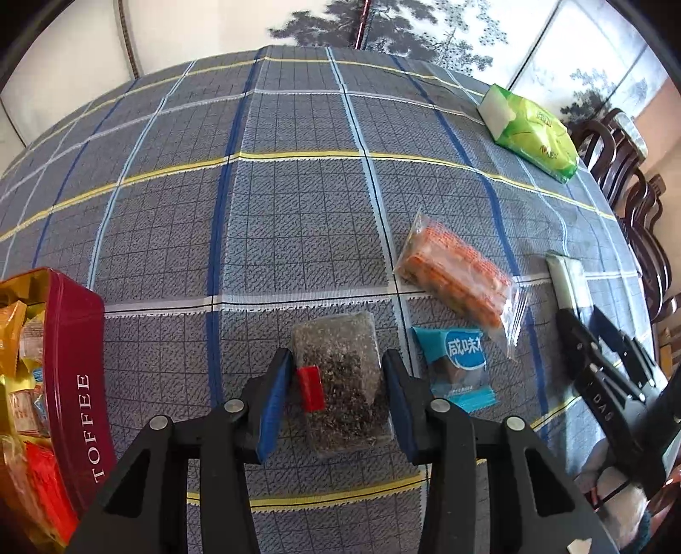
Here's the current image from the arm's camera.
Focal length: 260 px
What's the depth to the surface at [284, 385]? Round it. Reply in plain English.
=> Roughly 0.10 m.
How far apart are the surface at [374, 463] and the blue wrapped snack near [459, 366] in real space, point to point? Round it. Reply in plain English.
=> My estimate is 0.07 m.
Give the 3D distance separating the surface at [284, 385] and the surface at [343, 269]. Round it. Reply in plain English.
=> I'd say 0.07 m.
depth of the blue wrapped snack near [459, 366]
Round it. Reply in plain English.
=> That's 0.11 m.
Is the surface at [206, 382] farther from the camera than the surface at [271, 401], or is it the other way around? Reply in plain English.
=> the surface at [206, 382]
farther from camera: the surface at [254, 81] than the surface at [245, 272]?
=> Yes.
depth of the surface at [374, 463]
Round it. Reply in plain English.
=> About 0.11 m from the camera.
